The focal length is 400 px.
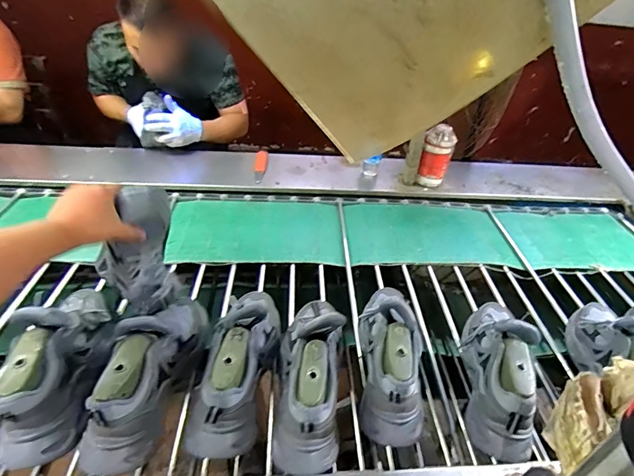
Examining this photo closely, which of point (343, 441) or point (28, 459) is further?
point (343, 441)

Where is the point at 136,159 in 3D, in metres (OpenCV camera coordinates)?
(-0.589, -0.256, 1.343)

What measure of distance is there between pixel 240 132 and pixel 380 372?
3.525 ft

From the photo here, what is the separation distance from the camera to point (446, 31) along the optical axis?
0.153m

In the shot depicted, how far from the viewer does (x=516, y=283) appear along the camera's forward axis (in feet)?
3.359

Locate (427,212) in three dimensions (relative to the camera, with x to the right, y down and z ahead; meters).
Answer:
(0.342, -0.079, 1.210)

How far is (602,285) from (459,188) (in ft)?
1.620

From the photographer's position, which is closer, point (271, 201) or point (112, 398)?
point (112, 398)

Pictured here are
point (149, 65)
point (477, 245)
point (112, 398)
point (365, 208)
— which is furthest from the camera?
point (149, 65)

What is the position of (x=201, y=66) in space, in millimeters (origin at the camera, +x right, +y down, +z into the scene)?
(-389, -582, 1381)

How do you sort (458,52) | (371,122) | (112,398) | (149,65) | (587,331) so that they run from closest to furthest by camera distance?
(458,52) < (371,122) < (112,398) < (587,331) < (149,65)

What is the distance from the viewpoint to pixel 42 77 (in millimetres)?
1564

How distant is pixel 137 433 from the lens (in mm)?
589

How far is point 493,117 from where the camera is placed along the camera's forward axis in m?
1.305

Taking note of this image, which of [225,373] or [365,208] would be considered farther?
[365,208]

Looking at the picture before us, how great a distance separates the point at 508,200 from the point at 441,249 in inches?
16.49

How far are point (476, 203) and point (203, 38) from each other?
1.012 meters

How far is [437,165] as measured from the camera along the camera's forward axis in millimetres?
1234

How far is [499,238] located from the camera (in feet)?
3.750

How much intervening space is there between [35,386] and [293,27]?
639 millimetres

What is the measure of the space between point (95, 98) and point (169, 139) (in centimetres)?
42.4

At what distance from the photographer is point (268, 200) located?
120.4cm

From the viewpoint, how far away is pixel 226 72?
1.383 metres
